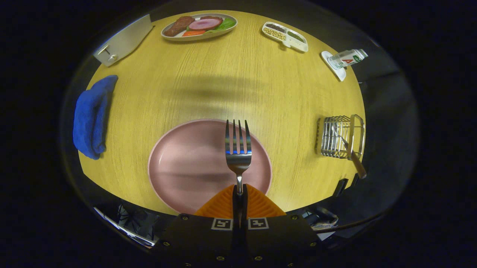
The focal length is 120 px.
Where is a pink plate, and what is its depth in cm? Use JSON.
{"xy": [191, 174], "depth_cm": 19.0}
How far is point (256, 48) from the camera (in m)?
0.213
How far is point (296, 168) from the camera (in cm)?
24.8
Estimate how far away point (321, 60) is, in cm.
26.5
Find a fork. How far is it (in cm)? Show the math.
Position in the image: (237, 157)
Endpoints: (226, 157), (251, 157)
Span in the image = 251 - 226 = 25 px
Physical span: about 2.7 cm
Depth = focal length * physical span / span in the image = 120 * 2.7 / 25 = 13.0 cm
